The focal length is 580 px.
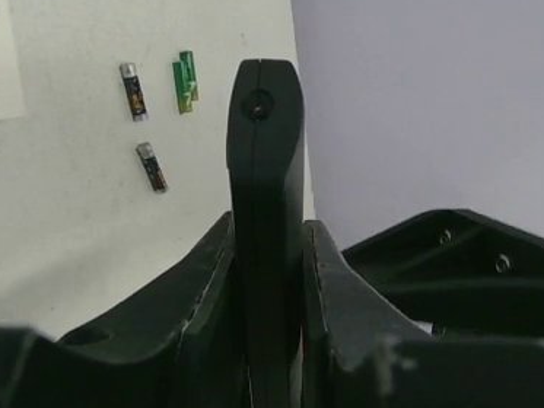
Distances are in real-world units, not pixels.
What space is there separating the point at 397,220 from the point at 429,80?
203 millimetres

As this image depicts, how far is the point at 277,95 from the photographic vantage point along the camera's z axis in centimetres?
10.2

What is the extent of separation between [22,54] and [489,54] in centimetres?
60.1

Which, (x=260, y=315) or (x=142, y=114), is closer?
(x=260, y=315)

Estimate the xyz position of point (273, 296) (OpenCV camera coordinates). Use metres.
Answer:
(0.000, 0.018, 0.113)

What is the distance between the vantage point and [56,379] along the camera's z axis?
41mm

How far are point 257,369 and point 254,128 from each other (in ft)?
0.197

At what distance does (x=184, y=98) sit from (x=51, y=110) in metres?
0.152

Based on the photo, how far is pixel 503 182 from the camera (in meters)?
0.766

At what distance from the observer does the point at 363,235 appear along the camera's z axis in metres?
0.845

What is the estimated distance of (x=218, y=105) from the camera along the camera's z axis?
55.4cm

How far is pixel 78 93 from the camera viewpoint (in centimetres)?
36.7

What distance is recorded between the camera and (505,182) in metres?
0.765

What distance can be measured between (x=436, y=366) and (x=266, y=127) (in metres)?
0.071

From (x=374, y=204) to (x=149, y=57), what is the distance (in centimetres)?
46.8

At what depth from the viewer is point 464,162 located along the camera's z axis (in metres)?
0.774

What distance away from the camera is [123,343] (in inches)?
2.85

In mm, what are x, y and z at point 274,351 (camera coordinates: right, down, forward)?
(1, 32, 127)

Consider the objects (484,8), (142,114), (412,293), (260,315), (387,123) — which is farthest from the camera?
(387,123)

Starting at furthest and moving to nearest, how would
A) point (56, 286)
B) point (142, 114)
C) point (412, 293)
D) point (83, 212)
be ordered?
point (142, 114) → point (83, 212) → point (56, 286) → point (412, 293)

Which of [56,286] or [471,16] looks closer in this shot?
[56,286]

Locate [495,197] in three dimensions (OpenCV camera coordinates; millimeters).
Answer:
(305, -9, 773)
